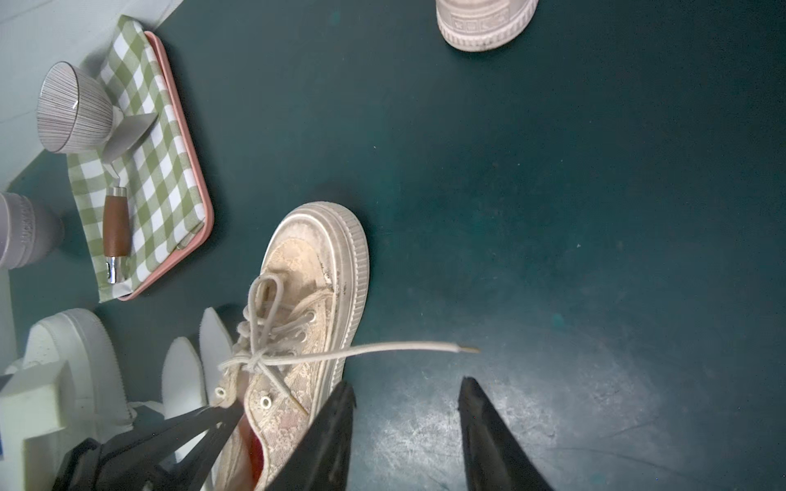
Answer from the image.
Work out how far left or right the pink tray at pixel (207, 213) is from the claw. Answer in mm.
Answer:
left 232
How much more must the gripper move forward for its fingers to be level with the pink tray at pixel (207, 213), in mm? Leave out the unit.
Answer:
248
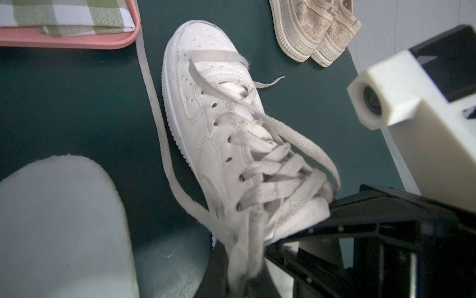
Work out how far left or right the pink tray at pixel (77, 41) is from the claw. Answer in mm.
Answer:
left 135
How much more must the gripper move forward for its fingers to be level with the pink tray at pixel (77, 41), in mm? Leave out the unit.
Answer:
100
